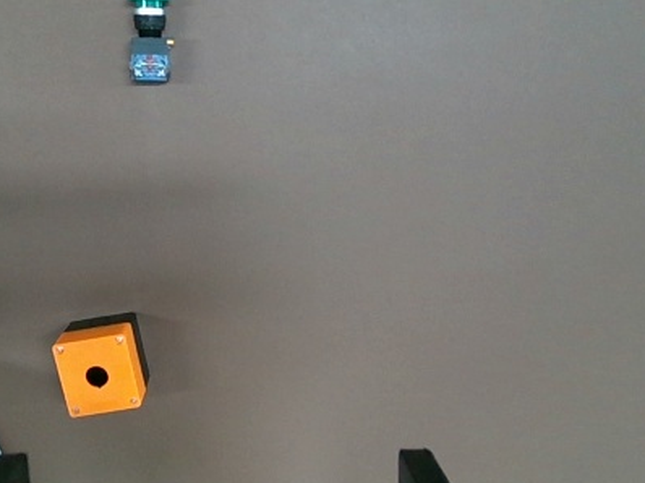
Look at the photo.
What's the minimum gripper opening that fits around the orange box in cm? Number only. 8
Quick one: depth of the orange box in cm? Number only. 60
